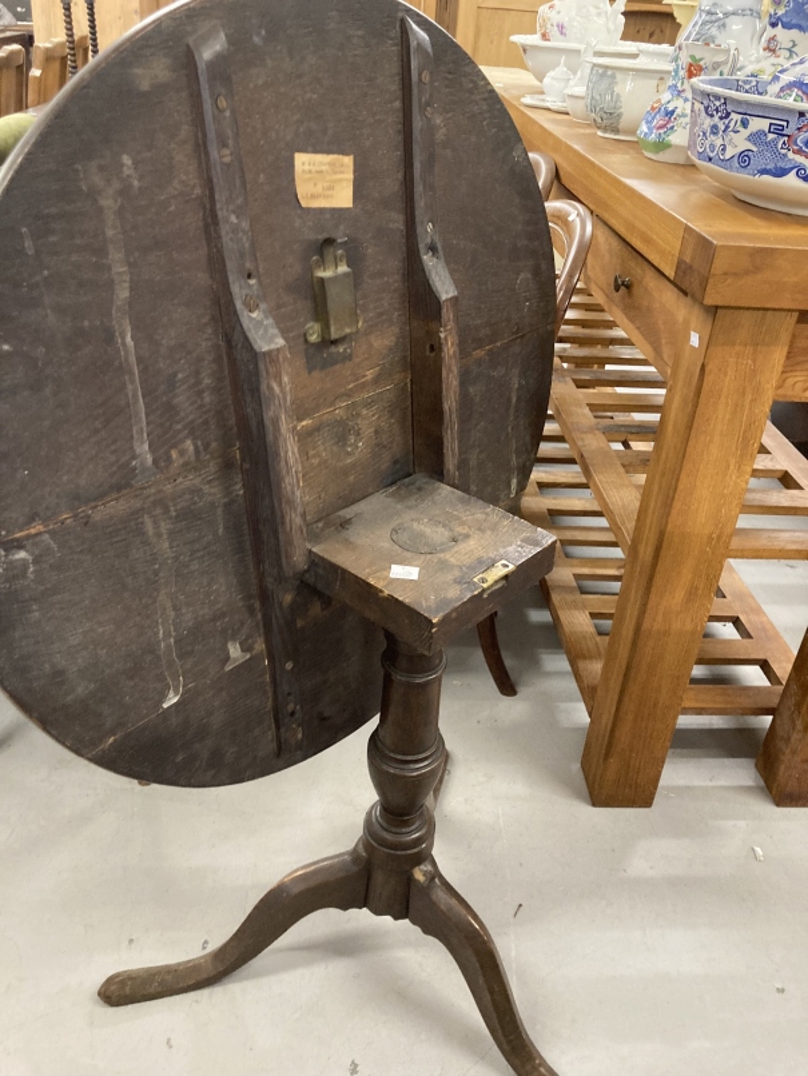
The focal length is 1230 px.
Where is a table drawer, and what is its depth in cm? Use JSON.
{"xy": [643, 298], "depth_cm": 177.8}
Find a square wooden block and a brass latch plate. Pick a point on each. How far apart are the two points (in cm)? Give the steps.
Square wooden block: pixel (426, 558), depth ≈ 129.4 cm
Brass latch plate: pixel (333, 295), depth ≈ 126.5 cm
Offset in the image plane ≈ 28.9 cm
Depth offset = 129.4 - 126.5 = 2.9 cm
Straight-line distance = sqrt(offset in the image plane^2 + depth offset^2) = sqrt(28.9^2 + 2.9^2) = 29.0 cm
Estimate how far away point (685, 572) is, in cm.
173.8
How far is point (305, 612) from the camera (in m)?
1.38
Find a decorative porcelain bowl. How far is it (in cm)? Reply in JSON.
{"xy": [623, 94], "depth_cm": 203.4}
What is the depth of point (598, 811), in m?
1.98
